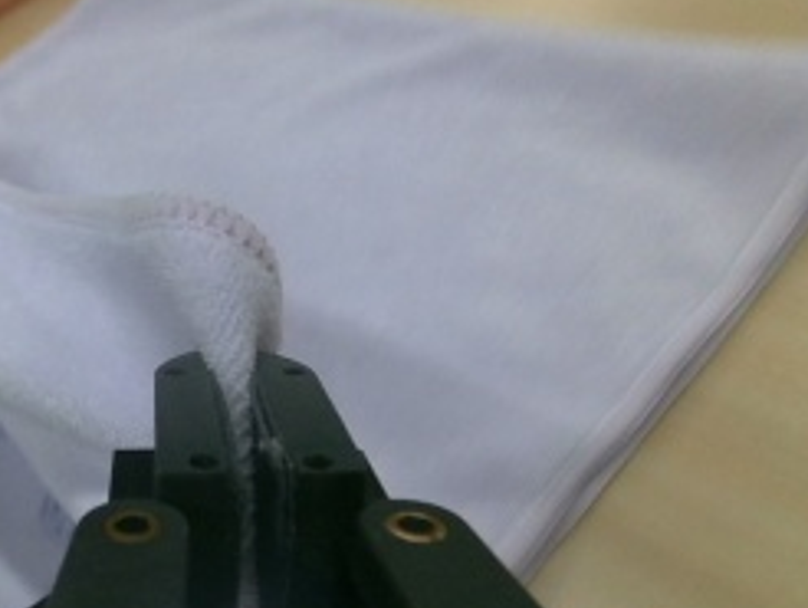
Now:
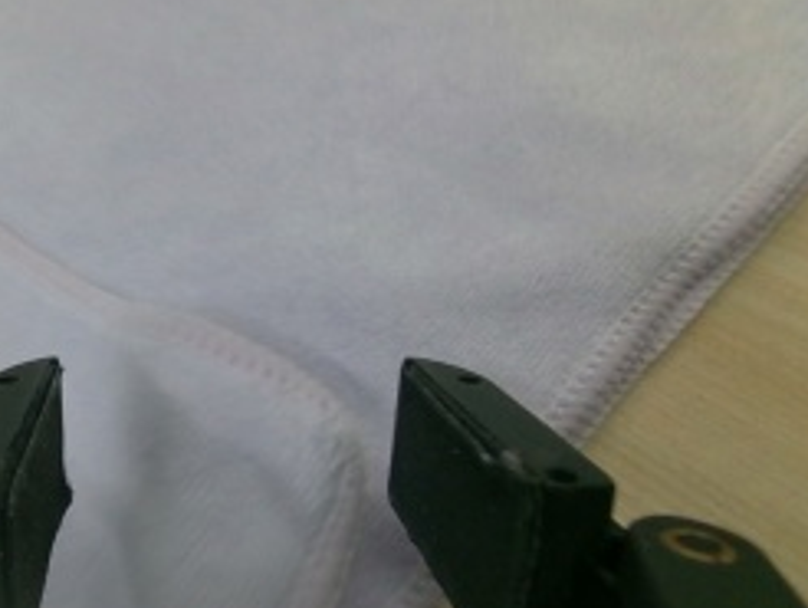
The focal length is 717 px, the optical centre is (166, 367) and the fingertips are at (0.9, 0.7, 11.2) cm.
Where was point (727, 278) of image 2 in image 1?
[612, 477]
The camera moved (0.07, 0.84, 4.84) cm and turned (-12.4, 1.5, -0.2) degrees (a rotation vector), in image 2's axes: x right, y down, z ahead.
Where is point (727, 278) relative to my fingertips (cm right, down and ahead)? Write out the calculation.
In image 1: (612, 477)
Lens distortion: small
Corrected for the turn = (612, 477) rotated by (12.4, -1.5, 0.2) degrees = (582, 322)
Parallax in x = 582 - 727 = -145 px
Pixels from centre = 582 - 166 = 416 px
Depth = (focal length * move right - pixels from centre * move ahead) / parallax = (717 * 0.07 - 416 * 4.84) / (-145) = (50.19 - 2013.44) / (-145) = -1963.25 / (-145) = 13.5 cm
Right of the camera = (x - centre x) * depth / focal length = (727 - 166) * 13.5 / 717 = 10.6 cm
Down from the camera = (y - centre y) * depth / focal length = (278 - 367) * 13.5 / 717 = -1.7 cm
Offset = (right, down, depth) - fingertips = (10.6, -1.7, 13.5) - (0.9, 0.7, 11.2) = (9.7, -2.4, 2.3) cm
Would closing now pinch that exact spot? no
